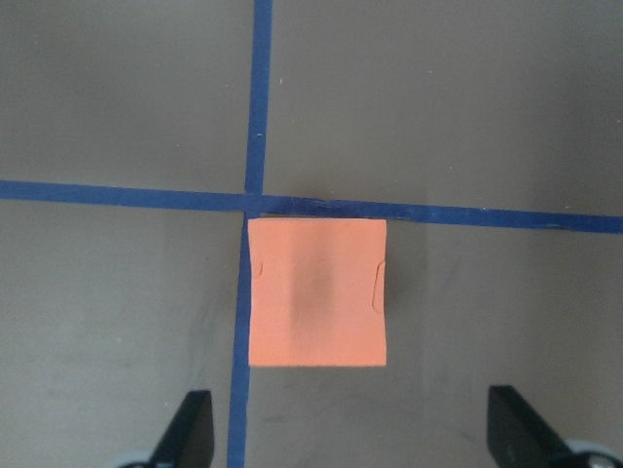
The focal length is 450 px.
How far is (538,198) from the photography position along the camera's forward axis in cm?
25.3

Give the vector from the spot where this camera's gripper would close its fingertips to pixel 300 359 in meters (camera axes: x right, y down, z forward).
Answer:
(-0.018, -0.005, 0.033)

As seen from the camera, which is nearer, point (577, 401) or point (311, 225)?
point (311, 225)

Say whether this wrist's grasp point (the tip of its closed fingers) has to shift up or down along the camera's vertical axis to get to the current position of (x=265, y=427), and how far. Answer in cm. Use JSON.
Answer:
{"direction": "down", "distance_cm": 4.9}

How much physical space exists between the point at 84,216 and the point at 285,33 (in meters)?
0.148

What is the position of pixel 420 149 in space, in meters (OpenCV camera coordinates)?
(0.059, -0.047, 0.250)

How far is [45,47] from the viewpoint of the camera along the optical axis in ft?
0.792

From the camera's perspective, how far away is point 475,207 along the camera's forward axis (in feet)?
0.826

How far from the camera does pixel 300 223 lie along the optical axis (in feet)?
0.631

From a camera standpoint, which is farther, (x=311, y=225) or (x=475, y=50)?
(x=475, y=50)

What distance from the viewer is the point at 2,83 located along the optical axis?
0.790ft

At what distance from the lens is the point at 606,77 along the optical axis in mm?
252

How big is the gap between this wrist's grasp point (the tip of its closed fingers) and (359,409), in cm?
10.2

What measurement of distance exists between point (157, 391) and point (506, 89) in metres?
0.256

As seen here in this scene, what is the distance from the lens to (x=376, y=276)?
195mm

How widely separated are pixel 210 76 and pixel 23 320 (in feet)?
0.548

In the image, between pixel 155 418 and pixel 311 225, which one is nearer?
pixel 311 225

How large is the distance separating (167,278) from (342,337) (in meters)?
0.108

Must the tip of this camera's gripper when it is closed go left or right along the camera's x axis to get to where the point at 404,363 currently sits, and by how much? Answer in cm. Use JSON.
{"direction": "right", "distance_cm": 3.9}

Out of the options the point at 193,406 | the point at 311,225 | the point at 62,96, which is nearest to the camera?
the point at 193,406

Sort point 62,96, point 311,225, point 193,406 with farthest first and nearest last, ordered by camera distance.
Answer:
point 62,96 > point 311,225 > point 193,406

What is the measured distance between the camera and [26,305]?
24.5 cm

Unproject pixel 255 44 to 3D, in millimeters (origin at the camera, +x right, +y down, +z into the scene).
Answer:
(-31, -104, 245)

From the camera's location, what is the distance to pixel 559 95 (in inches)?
9.90

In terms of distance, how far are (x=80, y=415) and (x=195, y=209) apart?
130 millimetres

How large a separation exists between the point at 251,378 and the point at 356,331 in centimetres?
8.6

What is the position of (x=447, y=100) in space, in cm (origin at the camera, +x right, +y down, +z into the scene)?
(7.4, -7.4, 25.0)
